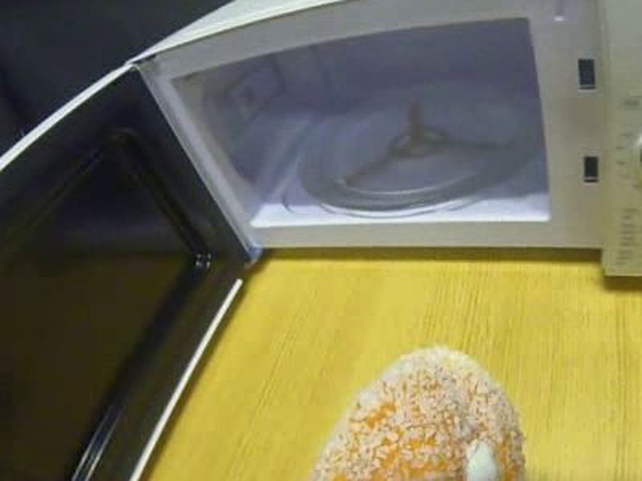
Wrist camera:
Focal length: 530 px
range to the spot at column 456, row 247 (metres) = 0.415
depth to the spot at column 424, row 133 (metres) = 0.490
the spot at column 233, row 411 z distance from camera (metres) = 0.356
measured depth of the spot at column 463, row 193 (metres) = 0.401
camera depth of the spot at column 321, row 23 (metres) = 0.302
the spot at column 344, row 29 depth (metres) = 0.301
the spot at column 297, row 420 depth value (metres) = 0.331
